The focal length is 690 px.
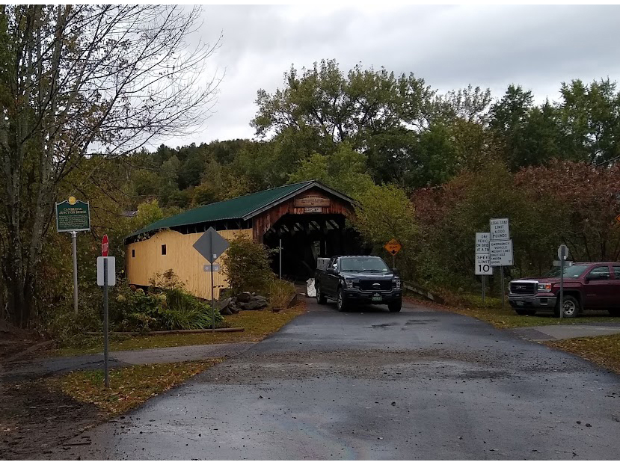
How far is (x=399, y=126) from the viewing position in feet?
195

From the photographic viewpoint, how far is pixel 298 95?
58.0 m

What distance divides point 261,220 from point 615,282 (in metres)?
14.0

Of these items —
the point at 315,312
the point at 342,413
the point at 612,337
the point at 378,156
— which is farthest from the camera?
the point at 378,156

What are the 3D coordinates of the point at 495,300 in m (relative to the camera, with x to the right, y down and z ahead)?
(6.95, 2.54, 25.69)

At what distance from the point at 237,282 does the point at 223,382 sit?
15.7 m

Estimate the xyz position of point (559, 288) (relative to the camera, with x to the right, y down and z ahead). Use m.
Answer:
(7.47, 1.67, 20.49)

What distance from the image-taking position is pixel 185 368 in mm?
11389

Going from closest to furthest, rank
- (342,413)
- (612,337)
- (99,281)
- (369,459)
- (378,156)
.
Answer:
(369,459), (342,413), (99,281), (612,337), (378,156)

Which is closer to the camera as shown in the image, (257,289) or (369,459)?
(369,459)

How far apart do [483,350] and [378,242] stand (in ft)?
58.6

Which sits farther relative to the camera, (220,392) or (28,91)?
(28,91)

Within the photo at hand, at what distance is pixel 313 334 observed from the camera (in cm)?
1617

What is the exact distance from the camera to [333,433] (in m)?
6.90

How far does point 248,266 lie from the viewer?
25.8 metres

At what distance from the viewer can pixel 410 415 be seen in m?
7.69

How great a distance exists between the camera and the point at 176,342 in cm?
1537

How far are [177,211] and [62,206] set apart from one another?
47.8m

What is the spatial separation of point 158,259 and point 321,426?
34.1 metres

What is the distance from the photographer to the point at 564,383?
978 cm

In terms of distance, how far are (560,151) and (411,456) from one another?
49836mm

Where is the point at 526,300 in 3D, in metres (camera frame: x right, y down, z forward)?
(6.63, 2.08, 21.02)

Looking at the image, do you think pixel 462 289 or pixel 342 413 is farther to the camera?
pixel 462 289
